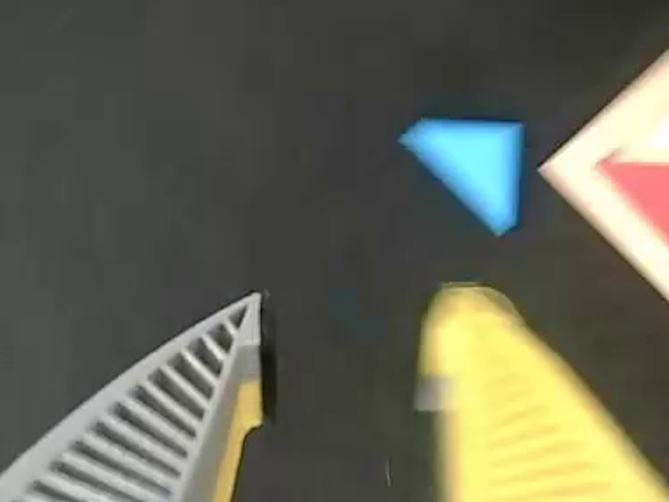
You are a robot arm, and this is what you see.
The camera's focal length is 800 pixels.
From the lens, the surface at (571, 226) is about 26.4 cm away.
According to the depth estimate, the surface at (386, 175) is 27.8 cm from the camera.
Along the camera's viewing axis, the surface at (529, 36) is 25.7 cm out.
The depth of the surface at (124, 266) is 31.2 cm.
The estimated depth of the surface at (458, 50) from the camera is 26.4 cm.
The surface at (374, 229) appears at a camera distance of 28.2 cm.
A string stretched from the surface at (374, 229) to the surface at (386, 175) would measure 2.0 cm.
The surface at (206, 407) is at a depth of 10.1 cm.
